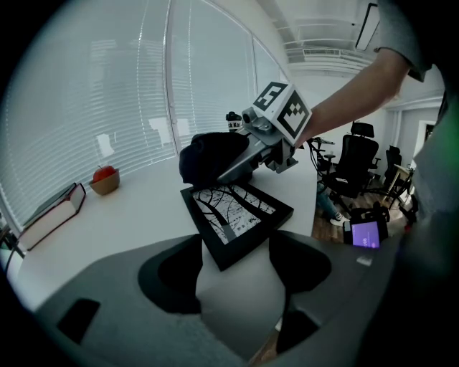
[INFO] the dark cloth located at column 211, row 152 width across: 70 mm
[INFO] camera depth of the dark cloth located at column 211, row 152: 156 mm
